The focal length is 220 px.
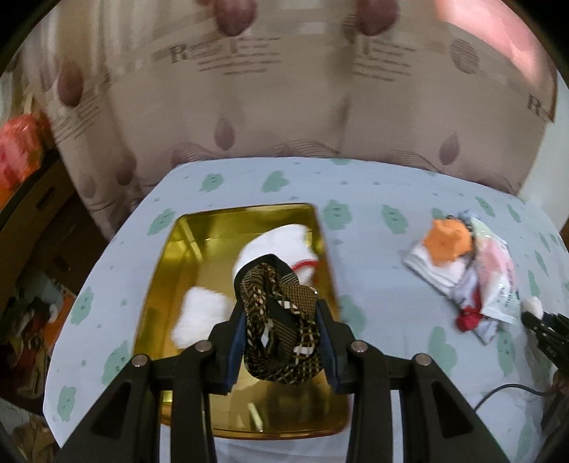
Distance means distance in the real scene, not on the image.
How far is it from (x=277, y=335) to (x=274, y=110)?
405 mm

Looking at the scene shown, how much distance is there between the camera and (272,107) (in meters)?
0.360

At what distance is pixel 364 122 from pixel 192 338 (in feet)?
1.426

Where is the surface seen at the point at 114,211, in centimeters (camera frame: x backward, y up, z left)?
(-53.2, 10.6, 51.8)

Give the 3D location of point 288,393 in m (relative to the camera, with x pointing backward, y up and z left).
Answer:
(-0.162, -0.130, -0.007)

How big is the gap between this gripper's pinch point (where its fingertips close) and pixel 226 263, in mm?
149

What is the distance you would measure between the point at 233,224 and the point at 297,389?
8.00 inches

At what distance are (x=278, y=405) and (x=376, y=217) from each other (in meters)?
0.277

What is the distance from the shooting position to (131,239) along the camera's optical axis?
307 mm

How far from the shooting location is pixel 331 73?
28.9 centimetres

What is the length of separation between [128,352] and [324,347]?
0.752 feet

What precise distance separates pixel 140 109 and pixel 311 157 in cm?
41.3

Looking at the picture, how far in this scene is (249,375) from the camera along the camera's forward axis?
0.573 ft

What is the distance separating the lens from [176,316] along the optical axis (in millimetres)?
214

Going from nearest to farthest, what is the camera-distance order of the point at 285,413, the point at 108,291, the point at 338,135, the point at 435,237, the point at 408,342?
the point at 285,413 < the point at 408,342 < the point at 435,237 < the point at 108,291 < the point at 338,135

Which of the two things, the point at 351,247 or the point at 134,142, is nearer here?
the point at 351,247

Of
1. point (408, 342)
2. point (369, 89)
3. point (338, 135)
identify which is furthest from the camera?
point (338, 135)

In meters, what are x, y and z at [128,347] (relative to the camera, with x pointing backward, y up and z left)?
(-0.187, -0.118, 0.175)

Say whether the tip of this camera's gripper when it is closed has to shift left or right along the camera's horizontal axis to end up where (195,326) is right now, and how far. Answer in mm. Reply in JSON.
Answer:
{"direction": "left", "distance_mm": 71}

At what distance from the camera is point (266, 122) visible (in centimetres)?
39.0

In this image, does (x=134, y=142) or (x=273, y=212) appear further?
(x=134, y=142)

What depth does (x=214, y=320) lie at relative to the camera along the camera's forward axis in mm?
167

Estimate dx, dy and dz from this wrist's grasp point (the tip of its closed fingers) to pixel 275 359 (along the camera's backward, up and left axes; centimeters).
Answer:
(3.4, -2.1, 0.2)

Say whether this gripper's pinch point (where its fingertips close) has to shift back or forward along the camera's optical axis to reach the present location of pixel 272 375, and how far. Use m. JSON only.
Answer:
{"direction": "back", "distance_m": 0.037}

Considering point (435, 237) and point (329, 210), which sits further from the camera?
point (329, 210)

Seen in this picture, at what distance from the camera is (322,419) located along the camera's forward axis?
141mm

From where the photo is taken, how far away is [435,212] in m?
0.306
